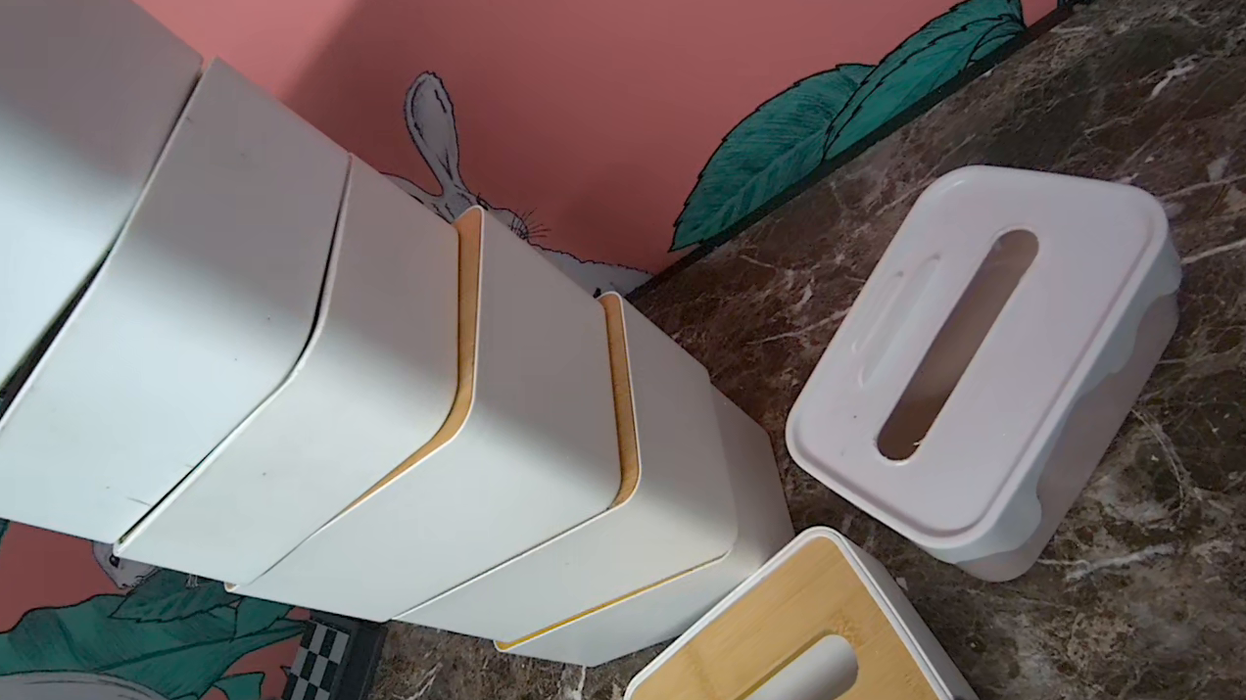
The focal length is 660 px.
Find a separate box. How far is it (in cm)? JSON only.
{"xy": [177, 345], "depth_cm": 20.8}
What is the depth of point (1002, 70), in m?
0.493
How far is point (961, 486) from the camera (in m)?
0.315
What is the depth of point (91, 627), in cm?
73.3
